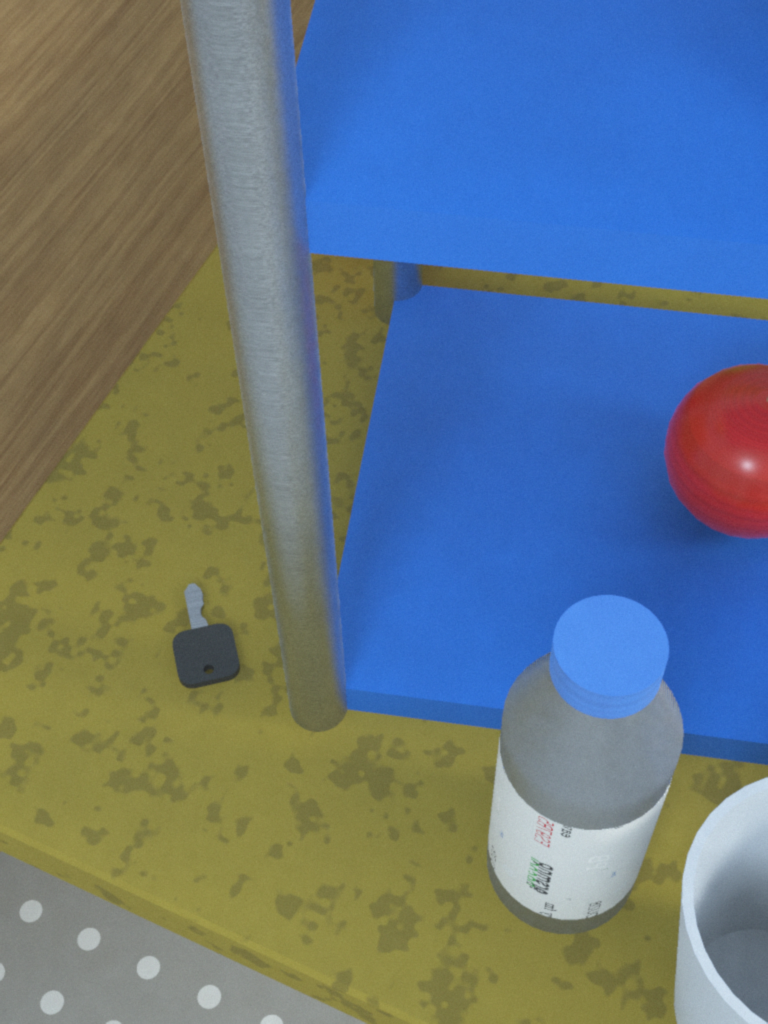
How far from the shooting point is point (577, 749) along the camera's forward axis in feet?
1.278

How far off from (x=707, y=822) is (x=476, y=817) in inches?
4.78

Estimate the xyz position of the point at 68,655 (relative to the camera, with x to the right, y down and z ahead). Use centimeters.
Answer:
(-12.0, 5.5, 55.1)

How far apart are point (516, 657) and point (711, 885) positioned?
11.9 cm

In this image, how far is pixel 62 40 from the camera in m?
0.957

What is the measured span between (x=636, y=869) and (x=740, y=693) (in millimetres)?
88

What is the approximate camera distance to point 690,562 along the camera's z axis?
21.67 inches

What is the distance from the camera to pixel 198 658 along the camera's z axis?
1.789ft

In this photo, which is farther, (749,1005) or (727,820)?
(749,1005)

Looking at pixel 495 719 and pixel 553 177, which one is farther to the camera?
pixel 495 719

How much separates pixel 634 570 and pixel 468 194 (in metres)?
0.253

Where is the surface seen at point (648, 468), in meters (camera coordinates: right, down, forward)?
(0.105, -0.017, 0.576)

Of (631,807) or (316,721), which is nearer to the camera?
(631,807)

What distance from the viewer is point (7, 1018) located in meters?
1.224

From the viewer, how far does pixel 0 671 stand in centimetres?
54.8

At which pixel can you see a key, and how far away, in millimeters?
(204,647), 548 millimeters

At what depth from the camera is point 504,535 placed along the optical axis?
1.834 ft

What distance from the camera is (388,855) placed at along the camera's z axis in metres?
0.504
